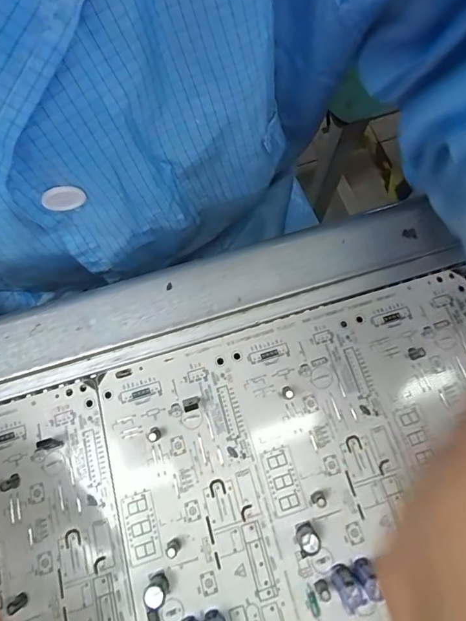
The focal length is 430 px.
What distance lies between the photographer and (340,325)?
0.26 metres

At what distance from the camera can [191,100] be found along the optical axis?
0.20 m

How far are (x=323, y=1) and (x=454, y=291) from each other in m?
0.18

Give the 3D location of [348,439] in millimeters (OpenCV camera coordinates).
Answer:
(62, 67, 251)

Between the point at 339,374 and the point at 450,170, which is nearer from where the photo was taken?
the point at 450,170

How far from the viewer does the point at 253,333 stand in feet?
0.87

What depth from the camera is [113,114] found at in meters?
0.17

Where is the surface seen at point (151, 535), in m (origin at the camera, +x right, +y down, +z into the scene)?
(-0.042, 0.111, 0.243)

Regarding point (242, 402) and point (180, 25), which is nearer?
point (180, 25)

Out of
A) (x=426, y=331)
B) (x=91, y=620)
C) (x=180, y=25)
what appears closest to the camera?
(x=180, y=25)

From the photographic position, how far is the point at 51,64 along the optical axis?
0.458 ft

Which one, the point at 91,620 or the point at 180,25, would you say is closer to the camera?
the point at 180,25

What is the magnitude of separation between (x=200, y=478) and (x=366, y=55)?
262 millimetres

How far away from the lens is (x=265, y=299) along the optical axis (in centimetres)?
25.8

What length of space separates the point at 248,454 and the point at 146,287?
109mm

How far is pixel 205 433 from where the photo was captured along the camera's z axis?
253mm

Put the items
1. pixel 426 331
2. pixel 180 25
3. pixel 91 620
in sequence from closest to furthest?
pixel 180 25 → pixel 91 620 → pixel 426 331

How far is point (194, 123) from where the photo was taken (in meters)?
0.21

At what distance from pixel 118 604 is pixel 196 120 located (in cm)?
24.1

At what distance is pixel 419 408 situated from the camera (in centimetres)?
25.3

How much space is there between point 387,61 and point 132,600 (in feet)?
1.03

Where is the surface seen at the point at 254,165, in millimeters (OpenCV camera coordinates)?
(13, -89, 251)

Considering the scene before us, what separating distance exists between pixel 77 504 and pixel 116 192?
0.539 feet
